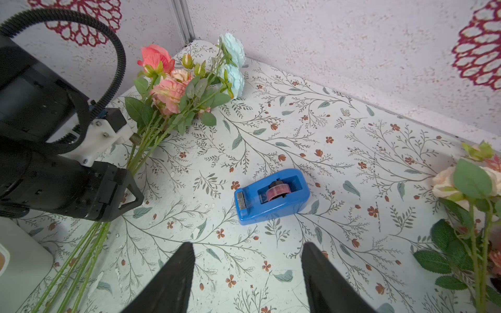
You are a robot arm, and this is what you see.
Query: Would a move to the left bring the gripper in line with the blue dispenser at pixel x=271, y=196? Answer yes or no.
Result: no
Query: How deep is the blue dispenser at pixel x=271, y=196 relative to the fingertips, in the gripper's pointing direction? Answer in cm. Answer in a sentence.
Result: Along the tool axis, the blue dispenser at pixel x=271, y=196 sits beyond the tool tip by 14.7 centimetres.
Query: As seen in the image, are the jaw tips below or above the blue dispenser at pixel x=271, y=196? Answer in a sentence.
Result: The jaw tips appear below the blue dispenser at pixel x=271, y=196 in the image.
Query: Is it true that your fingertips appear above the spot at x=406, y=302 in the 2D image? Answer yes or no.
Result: Yes.
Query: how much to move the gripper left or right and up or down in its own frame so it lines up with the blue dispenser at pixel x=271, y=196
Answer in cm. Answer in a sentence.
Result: To center the blue dispenser at pixel x=271, y=196 on the tool axis, the gripper moves 3.3 centimetres right and 8.5 centimetres down.
